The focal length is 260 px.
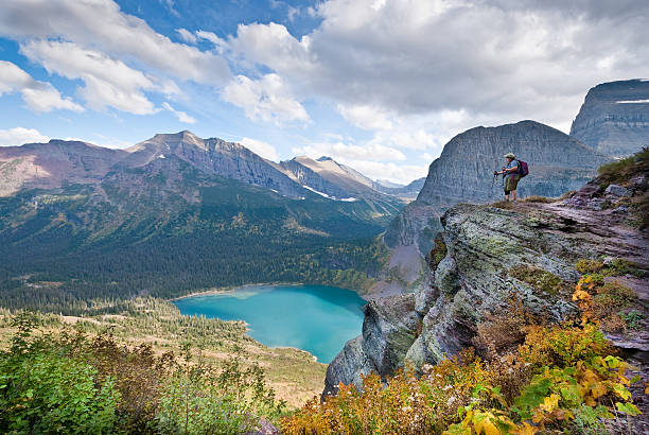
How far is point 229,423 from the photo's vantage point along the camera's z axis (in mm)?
9055

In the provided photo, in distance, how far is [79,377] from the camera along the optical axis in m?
7.82

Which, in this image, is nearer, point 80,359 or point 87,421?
point 87,421

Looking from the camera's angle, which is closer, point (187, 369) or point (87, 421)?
point (87, 421)

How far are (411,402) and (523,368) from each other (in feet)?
9.42

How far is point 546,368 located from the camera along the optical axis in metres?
5.12

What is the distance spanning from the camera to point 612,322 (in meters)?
6.94

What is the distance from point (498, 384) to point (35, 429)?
1121cm

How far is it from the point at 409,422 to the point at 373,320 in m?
23.3

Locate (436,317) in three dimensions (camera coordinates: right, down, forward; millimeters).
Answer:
(8055, 7215, 18969)

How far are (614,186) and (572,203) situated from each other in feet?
5.98

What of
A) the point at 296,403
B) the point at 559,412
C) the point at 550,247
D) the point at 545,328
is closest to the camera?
the point at 559,412

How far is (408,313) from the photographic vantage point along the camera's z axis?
25469 mm

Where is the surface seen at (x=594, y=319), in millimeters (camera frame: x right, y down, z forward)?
(7674, 2910, 7492)

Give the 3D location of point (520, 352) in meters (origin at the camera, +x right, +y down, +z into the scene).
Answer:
(5.33, 3.68, 7.18)

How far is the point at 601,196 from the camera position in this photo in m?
14.3

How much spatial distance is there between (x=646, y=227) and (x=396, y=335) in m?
18.5

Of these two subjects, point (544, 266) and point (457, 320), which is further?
point (457, 320)

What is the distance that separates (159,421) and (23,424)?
3471 mm

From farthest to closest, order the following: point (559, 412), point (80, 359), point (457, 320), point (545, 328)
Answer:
point (457, 320) → point (80, 359) → point (545, 328) → point (559, 412)

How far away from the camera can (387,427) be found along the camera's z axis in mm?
6078

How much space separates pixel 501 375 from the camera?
21.7 ft

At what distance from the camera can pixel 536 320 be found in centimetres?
1060
